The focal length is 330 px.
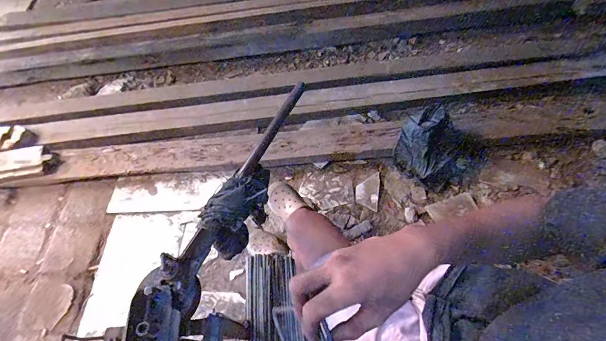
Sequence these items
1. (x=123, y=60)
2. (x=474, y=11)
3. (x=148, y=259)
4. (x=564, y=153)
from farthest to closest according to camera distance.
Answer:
(x=123, y=60) > (x=474, y=11) > (x=564, y=153) > (x=148, y=259)

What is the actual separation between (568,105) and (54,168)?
2353 mm

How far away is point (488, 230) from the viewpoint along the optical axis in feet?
4.091

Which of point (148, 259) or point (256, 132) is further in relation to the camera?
point (256, 132)

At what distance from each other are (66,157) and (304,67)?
123.3cm

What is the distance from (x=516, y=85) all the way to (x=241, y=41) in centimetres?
140.3

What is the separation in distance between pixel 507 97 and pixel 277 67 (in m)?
1.162

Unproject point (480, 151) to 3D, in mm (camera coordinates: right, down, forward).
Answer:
(762, -81, 1428)

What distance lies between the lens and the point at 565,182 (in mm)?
1351

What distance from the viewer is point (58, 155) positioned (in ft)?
4.940

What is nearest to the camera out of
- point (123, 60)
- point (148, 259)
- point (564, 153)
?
point (148, 259)

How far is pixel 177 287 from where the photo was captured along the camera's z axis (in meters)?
0.460

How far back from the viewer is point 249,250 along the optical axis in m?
1.225

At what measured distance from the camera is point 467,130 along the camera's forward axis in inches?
57.09

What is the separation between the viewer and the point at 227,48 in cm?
181.8

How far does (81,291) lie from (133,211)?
0.344 meters

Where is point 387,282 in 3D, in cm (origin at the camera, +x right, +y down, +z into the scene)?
(7.8, 10.4, 30.7)

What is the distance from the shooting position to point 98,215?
54.90 inches

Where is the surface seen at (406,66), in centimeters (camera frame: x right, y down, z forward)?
(53.3, -53.6, 171.2)

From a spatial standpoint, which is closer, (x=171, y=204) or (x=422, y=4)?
(x=171, y=204)

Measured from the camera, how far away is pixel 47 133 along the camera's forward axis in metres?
1.534

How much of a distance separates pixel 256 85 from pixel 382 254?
5.384 ft
